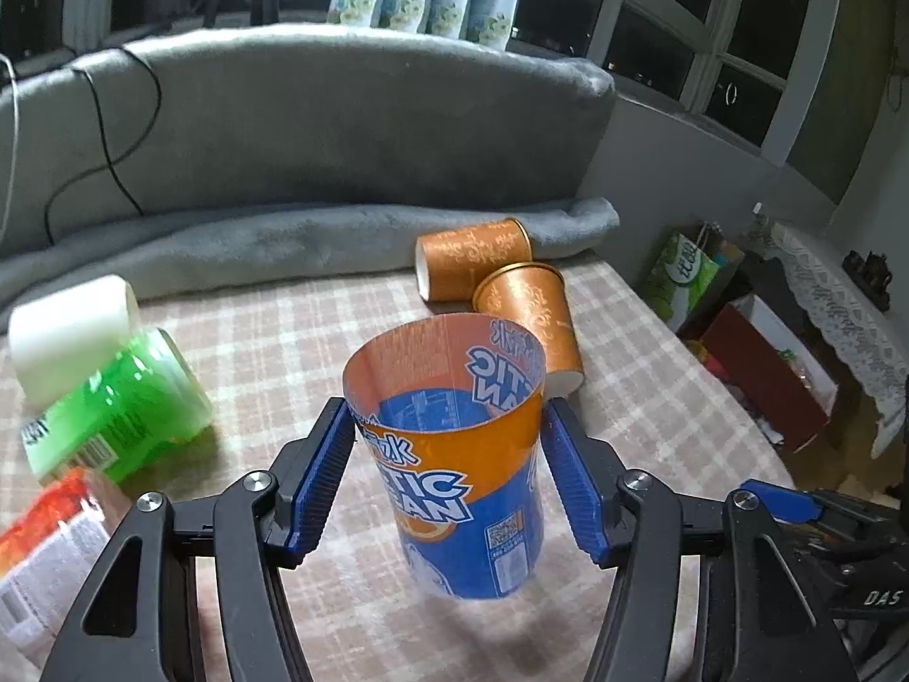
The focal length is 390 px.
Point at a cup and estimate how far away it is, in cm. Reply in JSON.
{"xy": [523, 293], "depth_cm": 26.4}
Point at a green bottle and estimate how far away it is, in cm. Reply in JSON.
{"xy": [144, 404], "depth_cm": 14.7}
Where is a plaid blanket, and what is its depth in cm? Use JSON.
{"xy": [270, 350], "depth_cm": 25.7}
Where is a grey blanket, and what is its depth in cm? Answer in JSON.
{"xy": [179, 253], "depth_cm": 25.1}
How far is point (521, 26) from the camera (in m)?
1.009
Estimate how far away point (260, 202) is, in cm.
30.6
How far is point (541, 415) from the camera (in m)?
0.112
